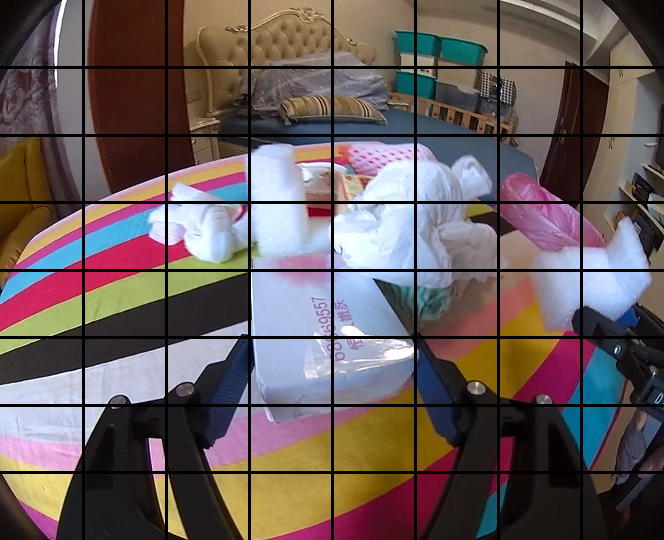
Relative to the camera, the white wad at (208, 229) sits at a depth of 178 millimeters.
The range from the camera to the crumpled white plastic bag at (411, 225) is 102 millimeters.
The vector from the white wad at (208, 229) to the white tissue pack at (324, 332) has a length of 131 millimeters.
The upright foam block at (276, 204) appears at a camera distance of 174 millimeters.
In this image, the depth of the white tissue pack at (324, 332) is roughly 104 millimeters.
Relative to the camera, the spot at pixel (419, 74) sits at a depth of 2437 millimeters.
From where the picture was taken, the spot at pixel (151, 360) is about 134 millimeters away.
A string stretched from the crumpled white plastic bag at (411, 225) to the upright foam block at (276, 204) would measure 106 millimeters.
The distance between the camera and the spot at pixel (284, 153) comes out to 169 millimeters.
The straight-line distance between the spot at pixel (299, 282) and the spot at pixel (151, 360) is 118 millimeters.
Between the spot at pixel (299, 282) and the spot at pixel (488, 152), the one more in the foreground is the spot at pixel (299, 282).
